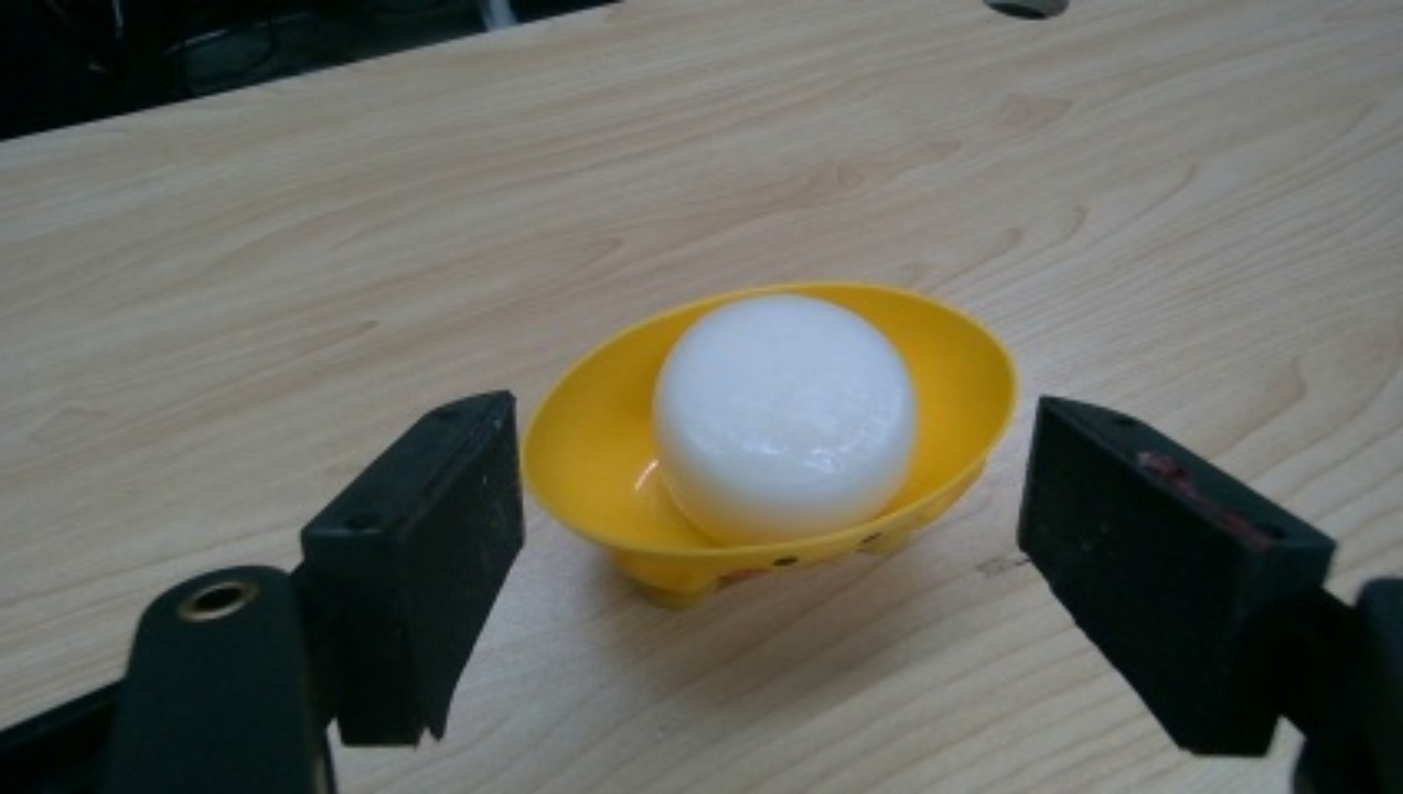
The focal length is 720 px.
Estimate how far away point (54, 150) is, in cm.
31.9
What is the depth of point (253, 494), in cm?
22.7
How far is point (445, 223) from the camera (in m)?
0.296
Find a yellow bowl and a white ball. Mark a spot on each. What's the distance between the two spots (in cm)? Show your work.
Yellow bowl: at (587, 451), depth ≈ 19.0 cm
White ball: at (785, 395), depth ≈ 17.0 cm
Gap in the image plane ≈ 5.2 cm
Depth gap = 19.0 - 17.0 = 2.0 cm
Distance = √(gap in the image plane² + depth gap²) = √(5.2² + 2.0²) = 5.6 cm
